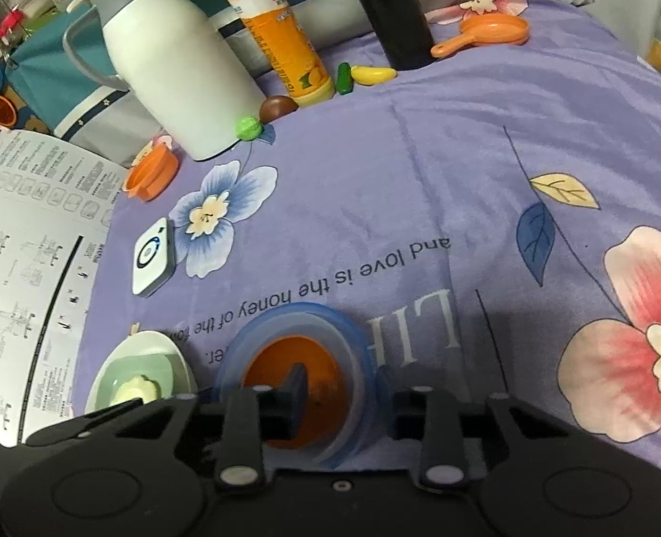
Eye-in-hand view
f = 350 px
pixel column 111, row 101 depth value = 21.0 inches
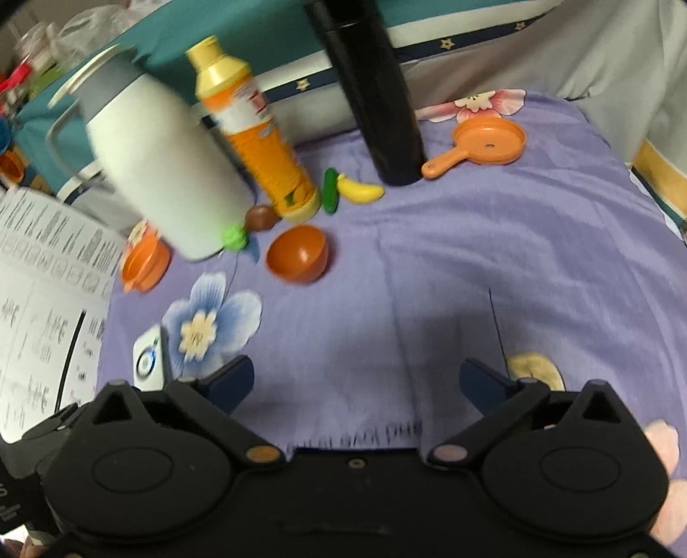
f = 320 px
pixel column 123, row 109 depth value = 9.5 inches
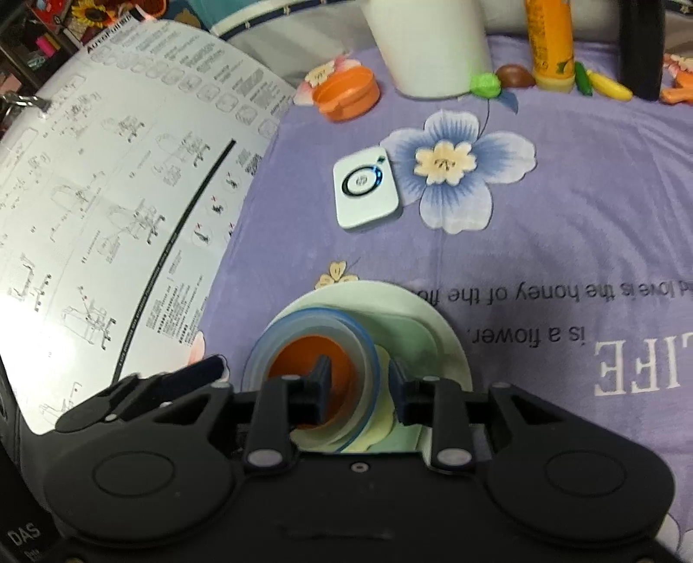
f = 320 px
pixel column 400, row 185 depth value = 12.1 inches
